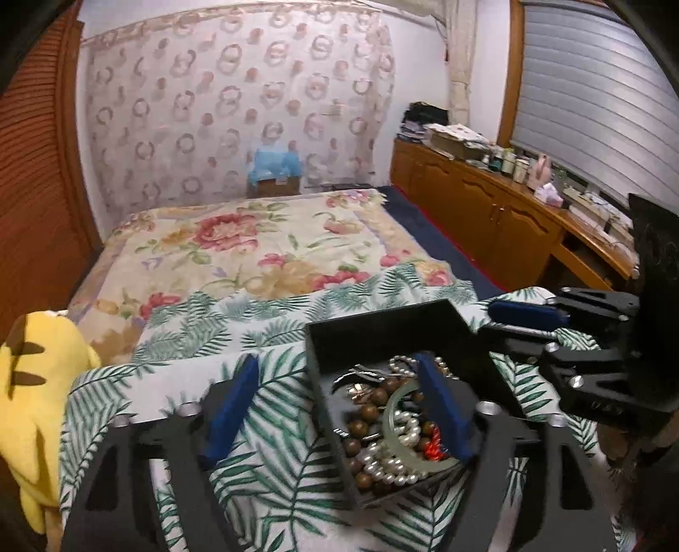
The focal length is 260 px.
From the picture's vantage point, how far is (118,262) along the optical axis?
2.203ft

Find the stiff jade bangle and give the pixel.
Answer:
(397,429)

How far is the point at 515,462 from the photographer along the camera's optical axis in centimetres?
14.8

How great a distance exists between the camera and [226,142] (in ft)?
4.88

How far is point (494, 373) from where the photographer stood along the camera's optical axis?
164 millimetres

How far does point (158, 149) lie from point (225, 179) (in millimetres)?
586

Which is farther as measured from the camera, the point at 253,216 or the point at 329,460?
the point at 253,216

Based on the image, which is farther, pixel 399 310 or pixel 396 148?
pixel 396 148

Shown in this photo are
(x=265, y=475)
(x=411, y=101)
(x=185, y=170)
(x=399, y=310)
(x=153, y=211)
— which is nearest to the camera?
(x=265, y=475)

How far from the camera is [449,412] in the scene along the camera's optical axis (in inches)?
3.01

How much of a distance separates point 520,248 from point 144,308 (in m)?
1.60

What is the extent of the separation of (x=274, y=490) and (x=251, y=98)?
1.96 meters

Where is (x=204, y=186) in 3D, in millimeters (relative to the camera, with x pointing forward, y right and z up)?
(1608, -974, 741)

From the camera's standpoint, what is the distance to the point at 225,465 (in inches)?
5.70

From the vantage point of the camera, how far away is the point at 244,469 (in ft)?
0.48

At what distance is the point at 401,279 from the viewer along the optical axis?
0.64 meters

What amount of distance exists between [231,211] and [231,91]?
3.366 ft

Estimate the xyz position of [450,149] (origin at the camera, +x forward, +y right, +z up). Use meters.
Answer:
(1.419, 0.725, 0.912)
